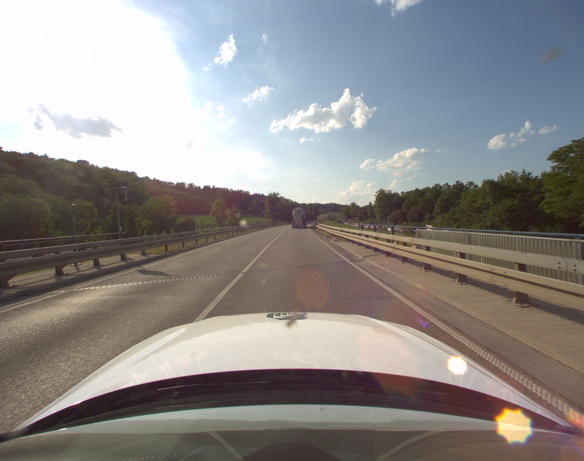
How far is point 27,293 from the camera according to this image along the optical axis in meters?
5.23

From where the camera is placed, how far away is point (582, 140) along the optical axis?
39188 mm

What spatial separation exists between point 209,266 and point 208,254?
3513 millimetres

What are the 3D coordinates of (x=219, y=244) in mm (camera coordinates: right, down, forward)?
(-4912, 900, 16499)

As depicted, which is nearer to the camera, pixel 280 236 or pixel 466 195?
pixel 280 236

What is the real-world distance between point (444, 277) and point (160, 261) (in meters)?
9.70

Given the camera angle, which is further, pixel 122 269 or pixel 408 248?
pixel 122 269

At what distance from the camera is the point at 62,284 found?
238 inches

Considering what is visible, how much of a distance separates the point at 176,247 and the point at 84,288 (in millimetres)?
9710

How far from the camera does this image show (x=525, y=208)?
175ft

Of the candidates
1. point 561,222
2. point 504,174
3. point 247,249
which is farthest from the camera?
point 504,174

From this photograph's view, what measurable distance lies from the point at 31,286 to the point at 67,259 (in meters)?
1.28

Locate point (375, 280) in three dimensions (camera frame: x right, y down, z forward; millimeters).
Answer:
(2097, 1248, 6472)

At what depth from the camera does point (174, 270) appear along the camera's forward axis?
786 centimetres

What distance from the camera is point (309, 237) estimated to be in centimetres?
2166

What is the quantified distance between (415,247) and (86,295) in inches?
330

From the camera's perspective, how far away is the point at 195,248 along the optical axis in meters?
14.0

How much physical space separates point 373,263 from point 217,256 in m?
6.57

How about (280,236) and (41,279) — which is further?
(280,236)

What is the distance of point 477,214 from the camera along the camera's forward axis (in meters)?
68.8

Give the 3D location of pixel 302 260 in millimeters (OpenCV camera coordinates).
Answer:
(377, 1137, 9850)

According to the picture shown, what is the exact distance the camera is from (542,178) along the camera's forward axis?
2104 inches

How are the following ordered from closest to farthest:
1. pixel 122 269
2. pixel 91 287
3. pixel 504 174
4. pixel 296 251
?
pixel 91 287 → pixel 122 269 → pixel 296 251 → pixel 504 174
